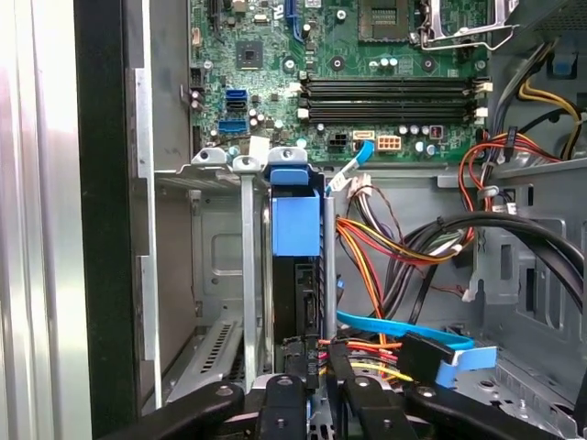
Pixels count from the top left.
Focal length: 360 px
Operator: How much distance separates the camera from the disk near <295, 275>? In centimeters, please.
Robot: 16.6 centimeters
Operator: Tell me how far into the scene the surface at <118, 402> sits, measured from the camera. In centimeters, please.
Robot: 14.6 centimeters
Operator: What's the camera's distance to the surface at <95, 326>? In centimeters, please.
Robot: 14.4 centimeters
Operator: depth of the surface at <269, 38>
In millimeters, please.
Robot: 293 millimeters
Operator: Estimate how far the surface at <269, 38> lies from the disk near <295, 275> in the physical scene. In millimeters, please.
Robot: 217 millimeters
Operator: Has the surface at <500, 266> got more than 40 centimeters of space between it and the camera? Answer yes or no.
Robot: No
